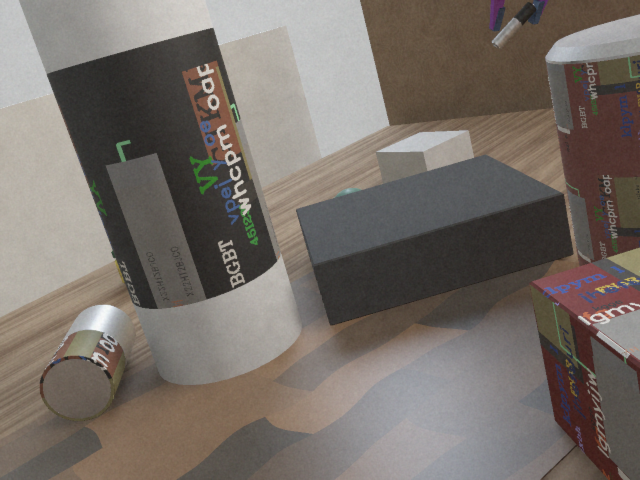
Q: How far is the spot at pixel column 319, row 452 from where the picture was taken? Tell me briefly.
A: About 25.5 cm from the camera.
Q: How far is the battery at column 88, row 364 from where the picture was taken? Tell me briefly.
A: About 31.8 cm from the camera.
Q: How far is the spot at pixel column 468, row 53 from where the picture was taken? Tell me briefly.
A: About 74.6 cm from the camera.
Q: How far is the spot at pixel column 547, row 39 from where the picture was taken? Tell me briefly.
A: About 68.5 cm from the camera.
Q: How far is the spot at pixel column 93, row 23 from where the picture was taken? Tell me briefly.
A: About 27.9 cm from the camera.
